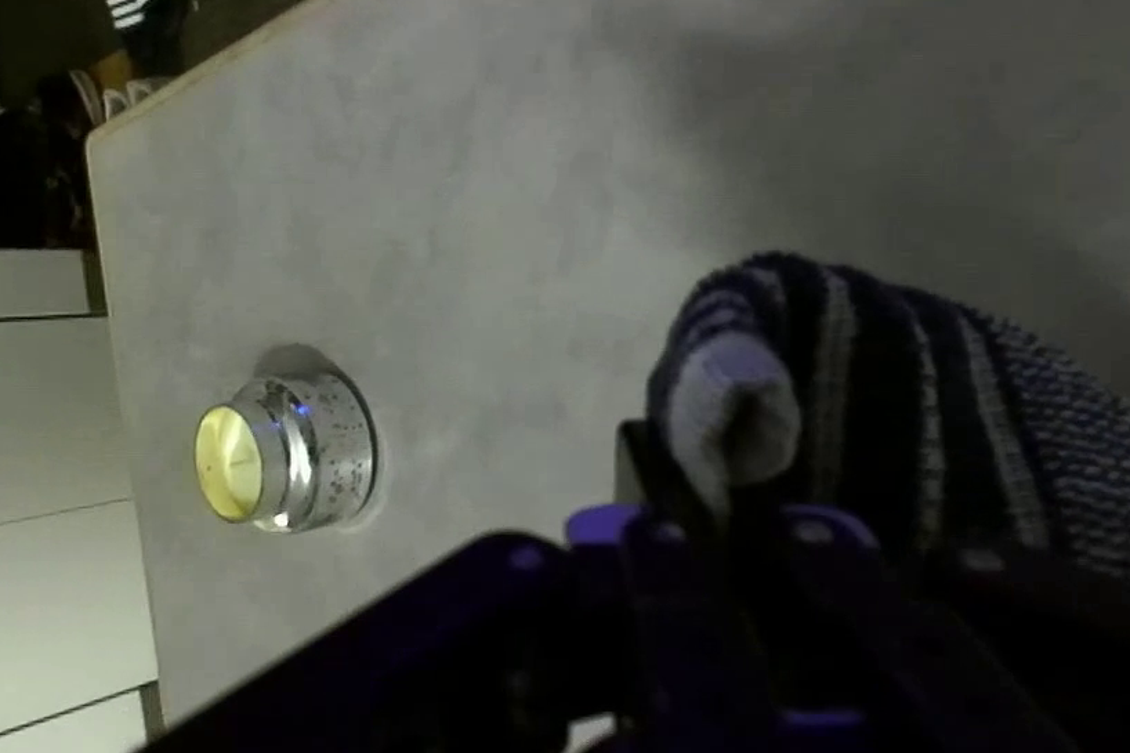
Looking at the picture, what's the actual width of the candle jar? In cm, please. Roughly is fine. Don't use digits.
nine centimetres
